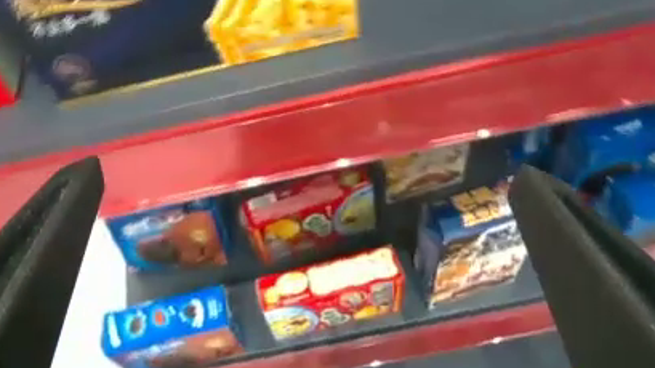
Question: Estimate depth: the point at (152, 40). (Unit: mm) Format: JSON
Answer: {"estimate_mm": 243}

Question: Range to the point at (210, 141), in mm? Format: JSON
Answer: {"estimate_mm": 257}

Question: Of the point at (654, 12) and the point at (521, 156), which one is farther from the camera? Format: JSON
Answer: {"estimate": "point at (521, 156)"}

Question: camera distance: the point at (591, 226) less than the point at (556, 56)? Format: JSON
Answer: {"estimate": true}

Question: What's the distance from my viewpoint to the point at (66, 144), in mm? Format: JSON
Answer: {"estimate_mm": 251}

